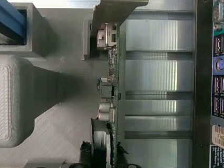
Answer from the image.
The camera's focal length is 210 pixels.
Could you figure out which of the point at 93,89 and the gpu at 112,63 is farther away? Answer in a sentence.
=> The point at 93,89 is the more distant one.
the depth at the point at 171,51? Answer in a sentence.
=> The depth is 21.5 centimeters.
Using depth, how far is the point at 111,11 from the gpu at 112,63? Answer in a sentence.
=> My estimate is 3.7 centimeters.
